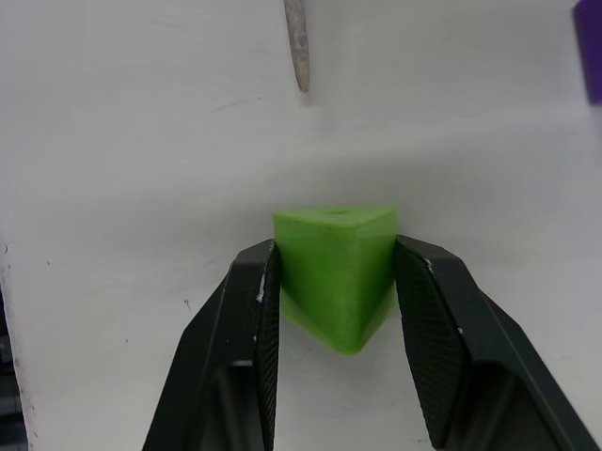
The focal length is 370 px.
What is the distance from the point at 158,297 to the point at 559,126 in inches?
4.76

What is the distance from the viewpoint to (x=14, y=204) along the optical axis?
10.3cm

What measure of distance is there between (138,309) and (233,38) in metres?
0.08

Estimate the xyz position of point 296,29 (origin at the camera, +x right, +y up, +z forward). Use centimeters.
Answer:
(-0.1, 5.3, 9.9)

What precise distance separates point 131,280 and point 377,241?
6.9 centimetres

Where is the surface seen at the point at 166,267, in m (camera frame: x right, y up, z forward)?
(-0.037, -0.012, 0.102)

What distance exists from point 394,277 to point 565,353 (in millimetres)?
54

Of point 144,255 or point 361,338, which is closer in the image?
point 361,338

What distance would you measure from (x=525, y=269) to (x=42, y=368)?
0.14 meters

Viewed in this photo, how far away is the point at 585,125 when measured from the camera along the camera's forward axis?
3.96 inches

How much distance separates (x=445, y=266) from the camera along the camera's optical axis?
2.89 inches

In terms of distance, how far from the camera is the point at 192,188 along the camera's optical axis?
0.334 ft

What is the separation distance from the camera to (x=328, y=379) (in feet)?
0.30

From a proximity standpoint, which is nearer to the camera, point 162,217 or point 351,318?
point 351,318

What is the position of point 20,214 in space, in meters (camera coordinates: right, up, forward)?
(-0.079, 0.002, 0.103)

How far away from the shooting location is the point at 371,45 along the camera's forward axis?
0.10m

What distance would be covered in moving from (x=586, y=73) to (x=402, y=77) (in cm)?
5.2

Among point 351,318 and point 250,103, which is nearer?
point 351,318

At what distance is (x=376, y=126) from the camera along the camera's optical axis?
100 millimetres

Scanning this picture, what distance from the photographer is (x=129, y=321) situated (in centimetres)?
10.2

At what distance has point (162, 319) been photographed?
102mm
